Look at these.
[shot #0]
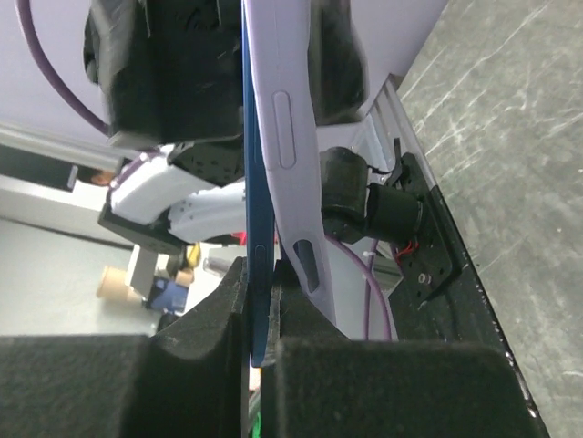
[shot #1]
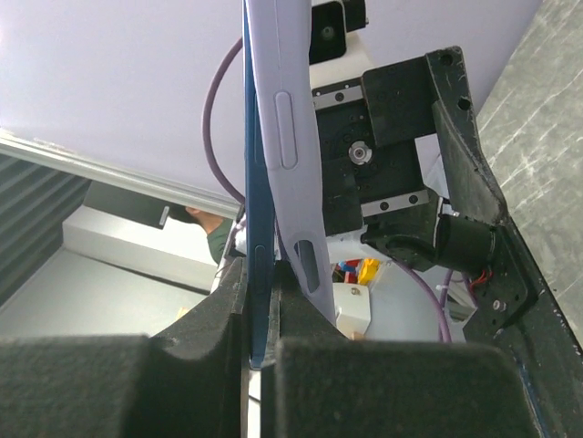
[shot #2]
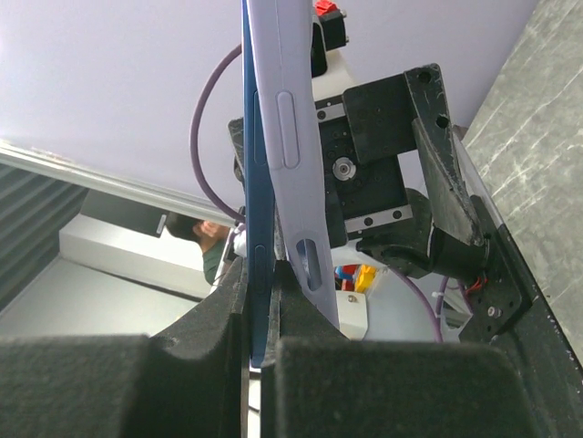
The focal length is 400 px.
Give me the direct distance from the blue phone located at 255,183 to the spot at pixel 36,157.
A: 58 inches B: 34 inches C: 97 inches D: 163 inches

B

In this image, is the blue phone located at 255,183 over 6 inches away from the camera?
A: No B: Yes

A

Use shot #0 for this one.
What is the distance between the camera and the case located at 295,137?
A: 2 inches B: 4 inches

B

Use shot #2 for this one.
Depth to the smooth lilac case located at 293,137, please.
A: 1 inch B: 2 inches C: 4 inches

C

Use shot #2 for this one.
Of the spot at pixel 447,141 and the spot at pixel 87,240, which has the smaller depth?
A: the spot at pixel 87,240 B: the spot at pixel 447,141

B

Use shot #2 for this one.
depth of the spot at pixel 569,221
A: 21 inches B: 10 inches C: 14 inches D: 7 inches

C

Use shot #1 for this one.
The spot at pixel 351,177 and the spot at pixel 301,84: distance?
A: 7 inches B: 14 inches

A

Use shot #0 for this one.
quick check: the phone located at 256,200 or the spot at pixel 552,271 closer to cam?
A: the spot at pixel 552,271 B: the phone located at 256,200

B

